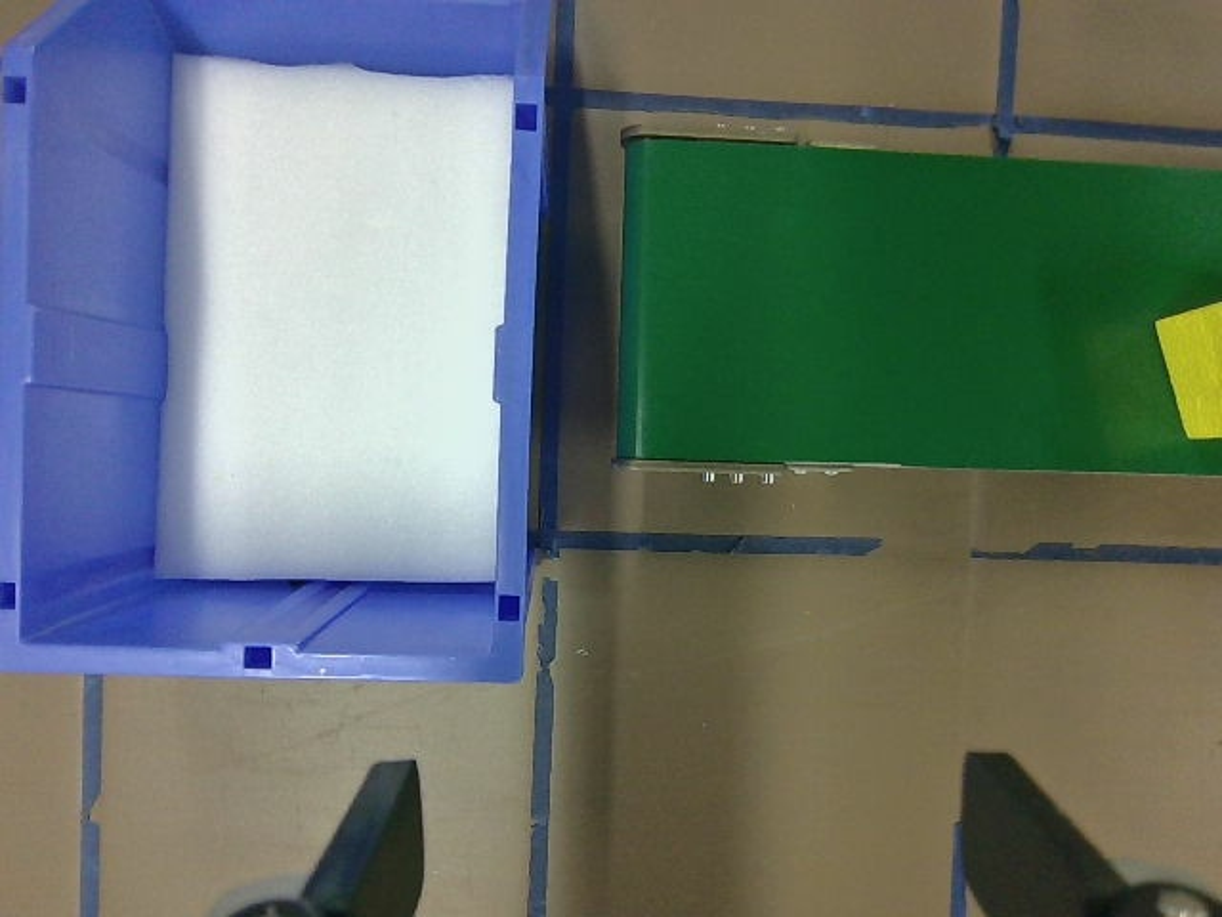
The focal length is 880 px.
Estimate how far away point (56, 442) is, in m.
0.36
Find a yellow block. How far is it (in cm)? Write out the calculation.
Position in the image: (1190, 335)
Opposite edges: (1188, 312), (1188, 436)
Size in the image = 436 − 312 = 124 px
True size ≈ 6.0 cm
Distance = focal length × true size / size in the image = 880 × 6.0 / 124 = 42.6 cm
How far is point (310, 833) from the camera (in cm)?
48.3
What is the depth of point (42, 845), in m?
0.48
